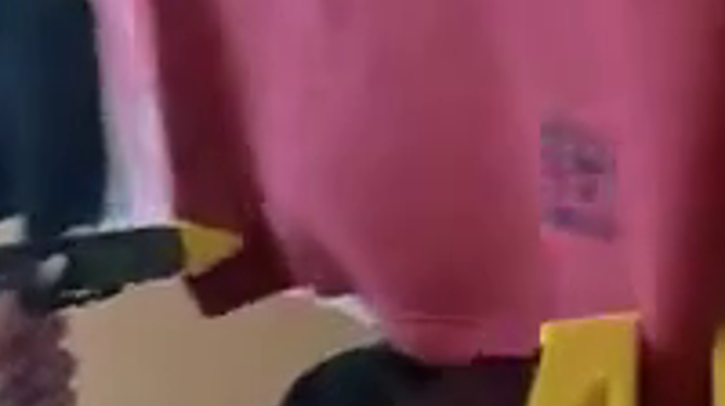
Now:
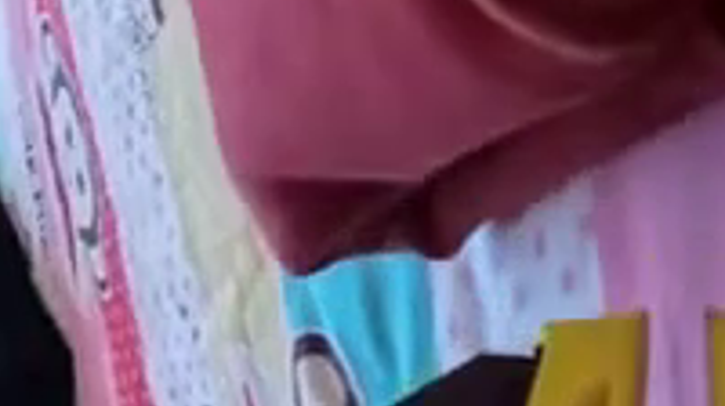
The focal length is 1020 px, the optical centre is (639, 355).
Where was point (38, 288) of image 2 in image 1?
out of view
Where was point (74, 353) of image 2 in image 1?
out of view
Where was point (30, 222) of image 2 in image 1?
out of view
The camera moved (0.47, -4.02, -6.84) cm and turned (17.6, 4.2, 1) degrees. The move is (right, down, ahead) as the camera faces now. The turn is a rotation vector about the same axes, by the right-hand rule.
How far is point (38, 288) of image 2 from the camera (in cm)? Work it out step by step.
In image 1: out of view, so can't triangulate
Depth by eye ~ 79.9 cm
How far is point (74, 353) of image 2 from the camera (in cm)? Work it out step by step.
In image 1: out of view, so can't triangulate
Depth by eye ~ 77.0 cm
